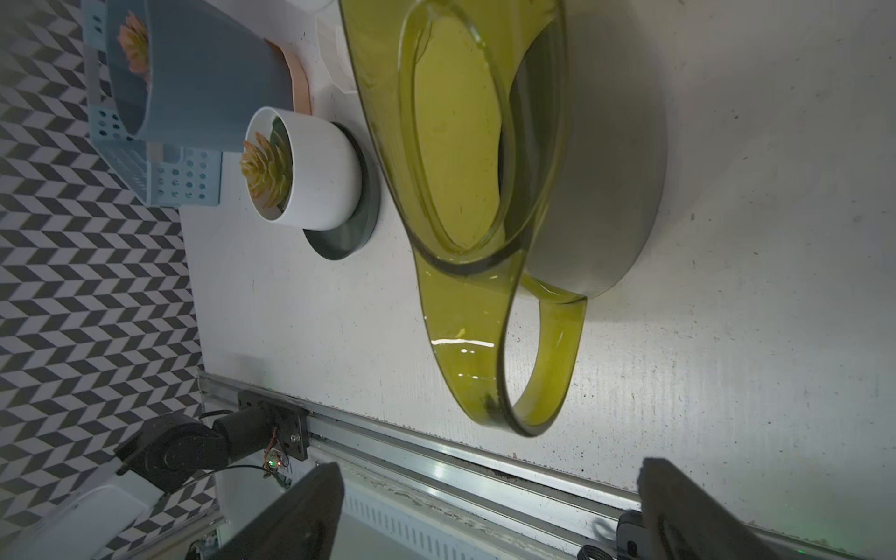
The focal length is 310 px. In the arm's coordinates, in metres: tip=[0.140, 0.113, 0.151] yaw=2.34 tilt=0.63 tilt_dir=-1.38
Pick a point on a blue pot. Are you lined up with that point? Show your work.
Blue pot: pixel (219, 74)
Spot straight below the gripper: (542, 382)
Offset right in the image ≈ -0.298 m
Offset up in the image ≈ 0.201 m
Image right, in the arm's axes = (cos(yaw), sin(yaw)) = (cos(2.34), sin(2.34)) = (-0.696, 0.718)
Image up, in the arm's axes = (-sin(yaw), cos(yaw)) = (-0.718, -0.696)
Move = offset right × image right + offset up × image up = -0.298 × (-0.696, 0.718) + 0.201 × (-0.718, -0.696) = (0.063, -0.354) m
Goal = tip + move = (0.140, 0.113) + (0.063, -0.354) = (0.203, -0.241) m
Length of the move = √(0.063² + (-0.354)²) = 0.360 m
Lined up (within 0.02 m)? 0.360 ≥ 0.02, so no
